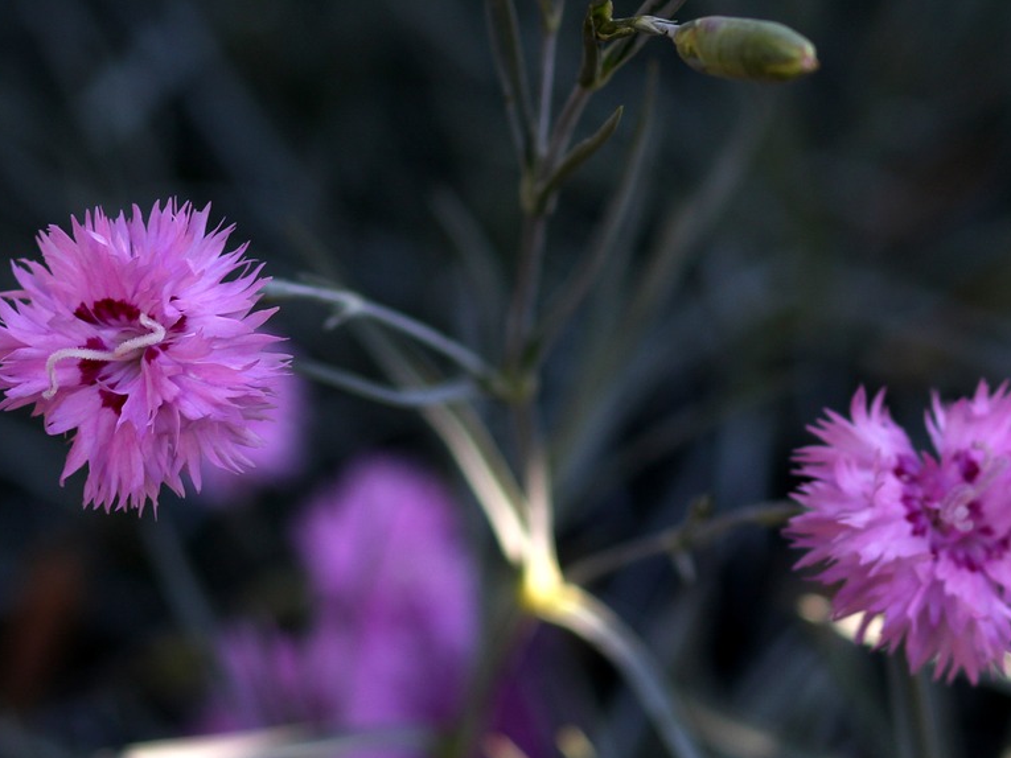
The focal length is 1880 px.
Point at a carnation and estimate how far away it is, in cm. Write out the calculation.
Position in the image: (138, 349)
Opposite edges: (56, 227), (225, 468)
Size in the image = √((225 - 56)² + (468 - 227)²) = 294 px
True size ≈ 3.2 cm
Depth = focal length × true size / size in the image = 1880 × 3.2 / 294 = 20.5 cm
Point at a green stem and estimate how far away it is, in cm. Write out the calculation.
Position in the image: (677, 540)
Opposite edges: (567, 575), (794, 505)
Size in the image = √((794 - 567)² + (575 - 505)²) = 238 px
True size ≈ 3.1 cm
Depth = focal length × true size / size in the image = 1880 × 3.1 / 238 = 24.5 cm
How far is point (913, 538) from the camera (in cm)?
21.3
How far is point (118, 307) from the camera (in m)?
0.206
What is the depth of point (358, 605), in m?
0.362
